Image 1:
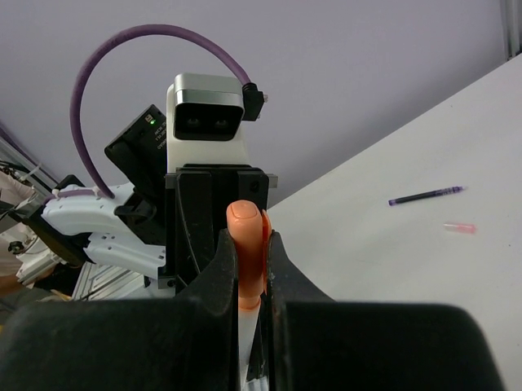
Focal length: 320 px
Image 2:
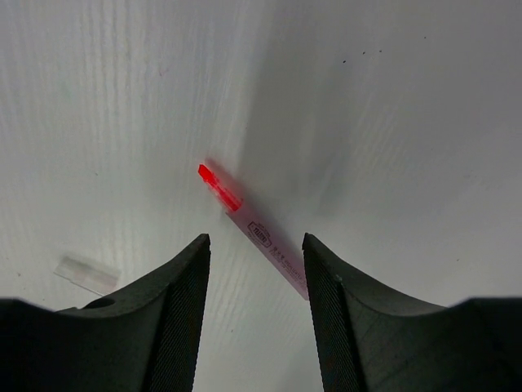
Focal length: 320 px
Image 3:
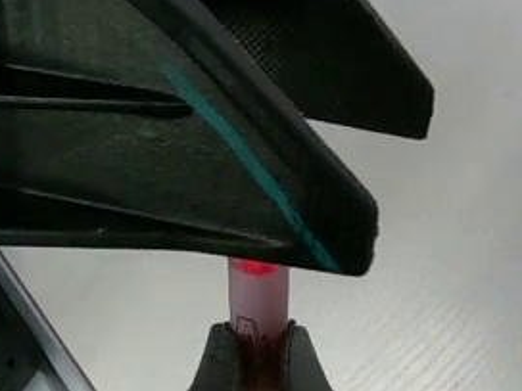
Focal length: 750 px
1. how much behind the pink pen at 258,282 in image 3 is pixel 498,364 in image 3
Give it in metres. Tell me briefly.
That's about 0.165 m.
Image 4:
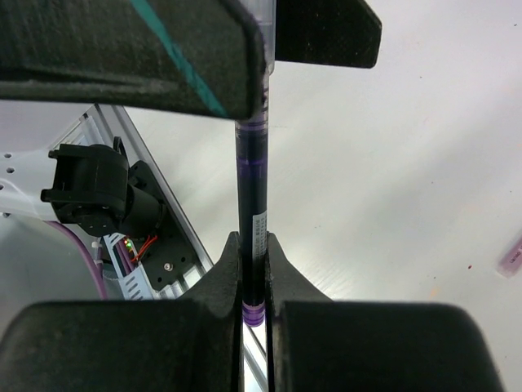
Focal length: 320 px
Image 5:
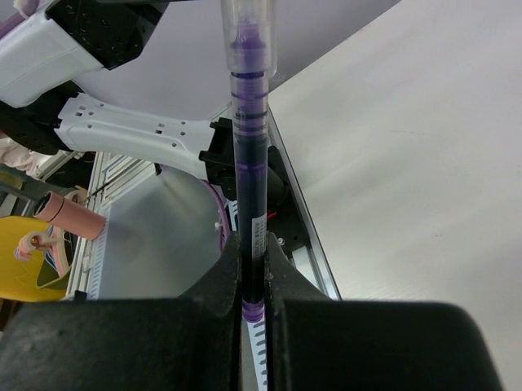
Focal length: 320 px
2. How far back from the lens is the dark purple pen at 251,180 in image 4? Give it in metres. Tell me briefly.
Close to 0.096 m.
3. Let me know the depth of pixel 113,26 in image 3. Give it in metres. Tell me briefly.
It's 0.107 m away.
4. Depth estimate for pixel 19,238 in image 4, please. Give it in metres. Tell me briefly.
Looks like 0.555 m.
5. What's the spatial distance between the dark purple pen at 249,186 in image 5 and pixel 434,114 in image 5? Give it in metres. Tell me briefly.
About 0.404 m, straight-line.
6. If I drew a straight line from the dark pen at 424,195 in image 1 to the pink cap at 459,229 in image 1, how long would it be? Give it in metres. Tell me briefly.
Best guess: 0.089 m.
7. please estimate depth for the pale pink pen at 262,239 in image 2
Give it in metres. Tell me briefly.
Estimated at 0.163 m.
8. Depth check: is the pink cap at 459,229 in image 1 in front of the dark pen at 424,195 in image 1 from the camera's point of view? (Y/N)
Y
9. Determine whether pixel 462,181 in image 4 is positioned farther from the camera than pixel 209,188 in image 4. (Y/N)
N
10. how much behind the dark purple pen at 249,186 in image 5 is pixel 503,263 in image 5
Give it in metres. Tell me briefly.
0.200 m farther.
